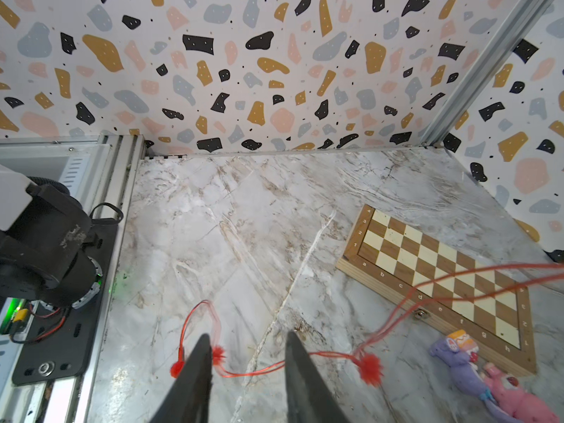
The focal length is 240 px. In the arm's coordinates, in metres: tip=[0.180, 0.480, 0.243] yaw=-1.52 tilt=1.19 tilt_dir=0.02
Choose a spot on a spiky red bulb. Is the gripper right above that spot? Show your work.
Spiky red bulb: pixel (370, 366)
Spot straight below the gripper: (232, 403)
Gap right in the picture ≈ 0.167 m
Gap up in the picture ≈ 0.036 m
Picture right, in the arm's axes = (cos(yaw), sin(yaw)) = (cos(-1.52), sin(-1.52)) = (0.051, -0.999)
Picture up, in the arm's axes = (-sin(yaw), cos(yaw)) = (0.999, 0.051)
Move = gap right × picture right + gap up × picture up = 0.167 × (0.051, -0.999) + 0.036 × (0.999, 0.051) = (0.044, -0.165) m
New position = tip + move = (0.180, 0.480) + (0.044, -0.165) = (0.224, 0.315) m
Length of the move = √(0.044² + (-0.165)²) = 0.171 m
Lined up (within 0.02 m)? 0.171 ≥ 0.02, so no
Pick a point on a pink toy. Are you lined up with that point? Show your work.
Pink toy: pixel (522, 406)
Spot straight below the gripper: (232, 403)
Gap right in the picture ≈ 0.312 m
Gap up in the picture ≈ 0.000 m
Picture right, in the arm's axes = (cos(yaw), sin(yaw)) = (cos(-1.52), sin(-1.52)) = (0.051, -0.999)
Picture up, in the arm's axes = (-sin(yaw), cos(yaw)) = (0.999, 0.051)
Move = gap right × picture right + gap up × picture up = 0.312 × (0.051, -0.999) + 0.000 × (0.999, 0.051) = (0.016, -0.312) m
New position = tip + move = (0.180, 0.480) + (0.016, -0.312) = (0.196, 0.168) m
Length of the move = √(0.016² + (-0.312)²) = 0.312 m
Lined up (within 0.02 m)? 0.312 ≥ 0.02, so no
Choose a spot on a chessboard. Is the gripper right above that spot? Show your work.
Chessboard: pixel (393, 257)
Spot straight below the gripper: (232, 403)
Gap right in the picture ≈ 0.226 m
Gap up in the picture ≈ 0.160 m
Picture right, in the arm's axes = (cos(yaw), sin(yaw)) = (cos(-1.52), sin(-1.52)) = (0.051, -0.999)
Picture up, in the arm's axes = (-sin(yaw), cos(yaw)) = (0.999, 0.051)
Move = gap right × picture right + gap up × picture up = 0.226 × (0.051, -0.999) + 0.160 × (0.999, 0.051) = (0.171, -0.218) m
New position = tip + move = (0.180, 0.480) + (0.171, -0.218) = (0.351, 0.262) m
Length of the move = √(0.171² + (-0.218)²) = 0.277 m
Lined up (within 0.02 m)? 0.277 ≥ 0.02, so no
